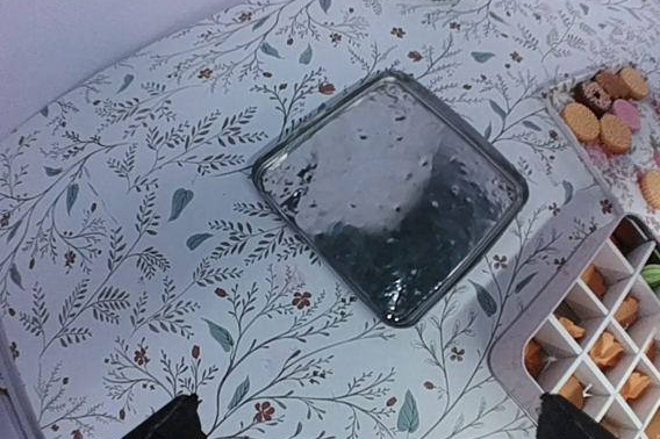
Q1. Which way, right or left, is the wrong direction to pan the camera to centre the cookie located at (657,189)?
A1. left

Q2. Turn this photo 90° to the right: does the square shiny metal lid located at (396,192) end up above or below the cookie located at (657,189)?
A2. above

